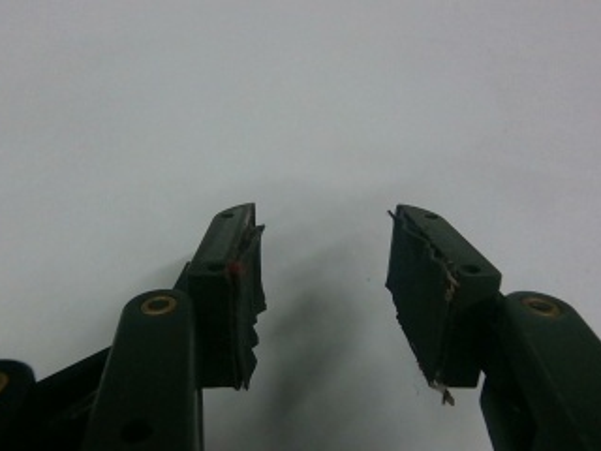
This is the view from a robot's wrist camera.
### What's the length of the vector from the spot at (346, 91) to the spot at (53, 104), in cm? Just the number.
12.0

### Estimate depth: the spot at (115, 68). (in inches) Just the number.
6.8

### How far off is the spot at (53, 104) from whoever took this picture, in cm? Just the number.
16.2

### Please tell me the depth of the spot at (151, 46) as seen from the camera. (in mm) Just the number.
181

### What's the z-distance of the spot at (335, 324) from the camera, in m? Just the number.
0.119

